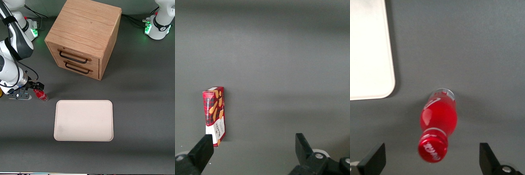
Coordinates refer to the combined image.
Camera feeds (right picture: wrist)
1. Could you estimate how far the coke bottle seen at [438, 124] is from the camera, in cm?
18
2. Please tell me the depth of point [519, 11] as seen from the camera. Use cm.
29
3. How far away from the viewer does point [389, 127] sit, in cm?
34
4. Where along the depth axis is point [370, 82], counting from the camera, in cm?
33
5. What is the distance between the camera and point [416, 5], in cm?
30
